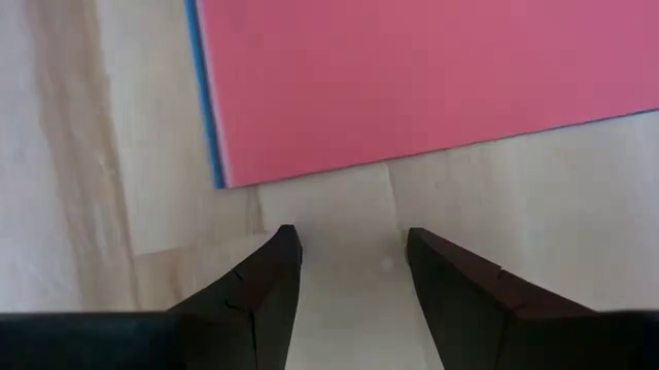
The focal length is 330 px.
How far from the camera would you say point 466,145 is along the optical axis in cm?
11.4

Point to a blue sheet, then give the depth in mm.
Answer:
(203, 93), 113 mm

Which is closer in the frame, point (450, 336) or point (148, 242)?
point (450, 336)

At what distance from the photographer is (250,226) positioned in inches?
4.36

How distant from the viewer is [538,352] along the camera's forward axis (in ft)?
0.17

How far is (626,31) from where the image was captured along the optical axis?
4.63 inches

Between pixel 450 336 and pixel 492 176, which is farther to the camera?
pixel 492 176

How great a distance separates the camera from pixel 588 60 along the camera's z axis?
0.383ft

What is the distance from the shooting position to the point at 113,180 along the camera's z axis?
0.361 feet

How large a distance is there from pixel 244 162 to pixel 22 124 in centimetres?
7.5

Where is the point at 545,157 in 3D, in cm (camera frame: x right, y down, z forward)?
(7.5, -1.0, 11.5)

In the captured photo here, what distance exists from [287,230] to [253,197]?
2.0 cm

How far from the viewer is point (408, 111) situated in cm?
11.4

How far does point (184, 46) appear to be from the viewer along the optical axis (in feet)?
0.37

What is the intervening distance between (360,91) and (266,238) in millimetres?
59

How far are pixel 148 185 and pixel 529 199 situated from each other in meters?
0.13

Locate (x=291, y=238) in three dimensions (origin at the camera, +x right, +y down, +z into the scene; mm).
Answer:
(-10, 15, 93)
